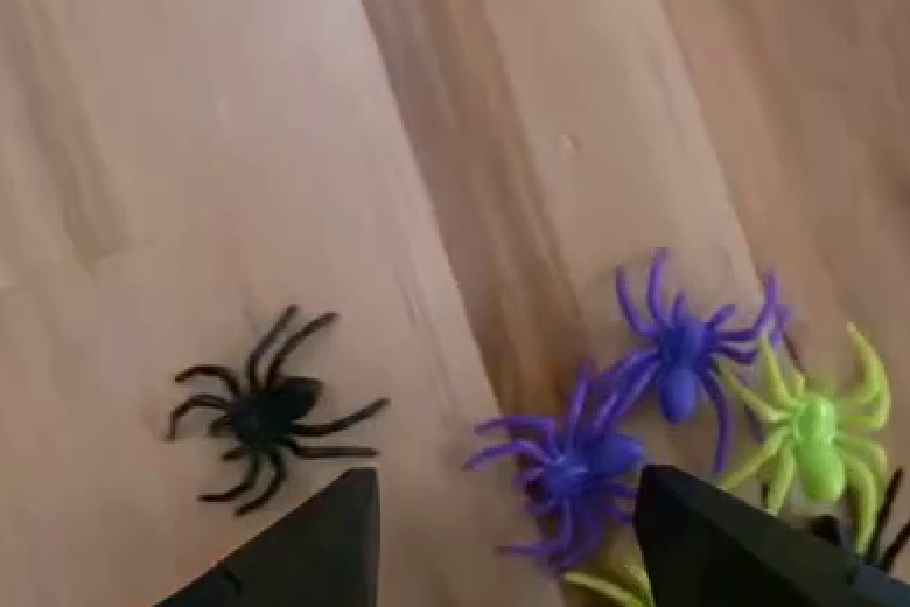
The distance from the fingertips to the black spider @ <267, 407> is 0.04 meters.
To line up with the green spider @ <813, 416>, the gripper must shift right.
